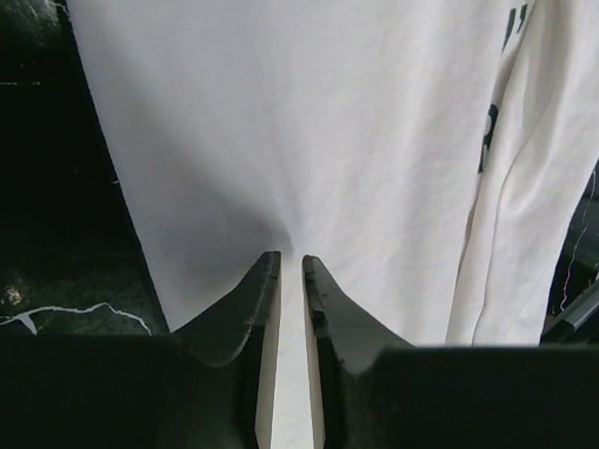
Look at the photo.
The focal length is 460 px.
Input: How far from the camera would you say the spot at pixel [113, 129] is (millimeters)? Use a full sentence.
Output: The spot at pixel [113, 129] appears at a camera distance of 110 mm.
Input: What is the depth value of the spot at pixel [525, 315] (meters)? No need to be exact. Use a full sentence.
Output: Seen from the camera, the spot at pixel [525, 315] lies at a depth of 0.27 m.
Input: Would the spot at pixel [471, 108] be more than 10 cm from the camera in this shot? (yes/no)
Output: yes
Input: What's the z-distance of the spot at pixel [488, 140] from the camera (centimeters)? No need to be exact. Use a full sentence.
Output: The camera sees the spot at pixel [488, 140] at a depth of 19 cm.
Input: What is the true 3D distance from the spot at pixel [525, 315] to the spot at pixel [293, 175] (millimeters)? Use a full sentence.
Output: The distance separating the spot at pixel [525, 315] and the spot at pixel [293, 175] is roughly 198 mm.
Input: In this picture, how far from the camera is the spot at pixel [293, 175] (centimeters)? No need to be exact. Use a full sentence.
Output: In this image, the depth of the spot at pixel [293, 175] is roughly 15 cm.
